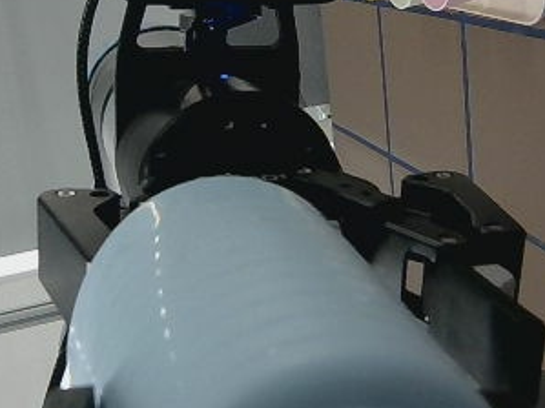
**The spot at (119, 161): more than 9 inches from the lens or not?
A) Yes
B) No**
A

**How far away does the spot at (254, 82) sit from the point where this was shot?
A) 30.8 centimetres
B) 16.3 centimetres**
A

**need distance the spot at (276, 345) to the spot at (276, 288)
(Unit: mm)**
16 millimetres.

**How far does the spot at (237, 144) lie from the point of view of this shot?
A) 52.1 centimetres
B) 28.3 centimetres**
B

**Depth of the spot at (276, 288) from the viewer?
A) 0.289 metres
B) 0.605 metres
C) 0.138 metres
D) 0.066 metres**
C

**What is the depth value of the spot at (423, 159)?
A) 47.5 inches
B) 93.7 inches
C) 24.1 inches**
A

